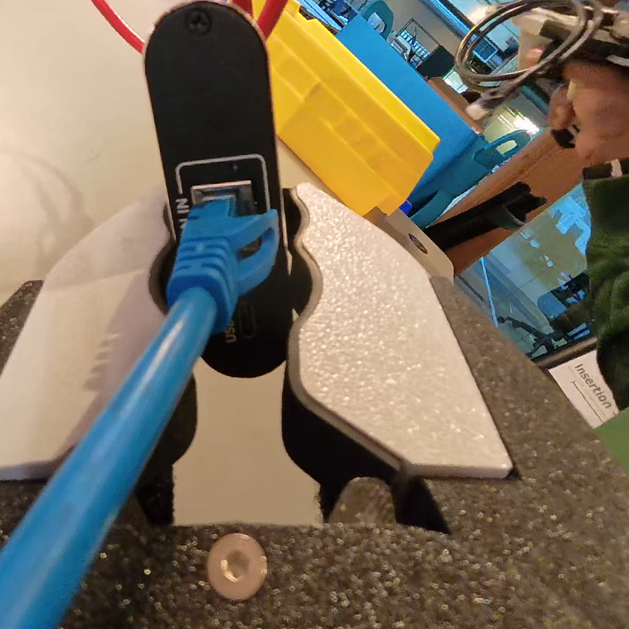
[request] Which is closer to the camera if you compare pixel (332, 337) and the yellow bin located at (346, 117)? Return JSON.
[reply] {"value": "pixel (332, 337)"}
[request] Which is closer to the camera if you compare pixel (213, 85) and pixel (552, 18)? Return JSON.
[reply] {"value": "pixel (213, 85)"}
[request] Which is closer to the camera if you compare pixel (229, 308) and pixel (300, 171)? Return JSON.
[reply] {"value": "pixel (229, 308)"}
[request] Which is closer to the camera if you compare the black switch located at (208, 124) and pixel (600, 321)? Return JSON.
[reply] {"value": "black switch located at (208, 124)"}
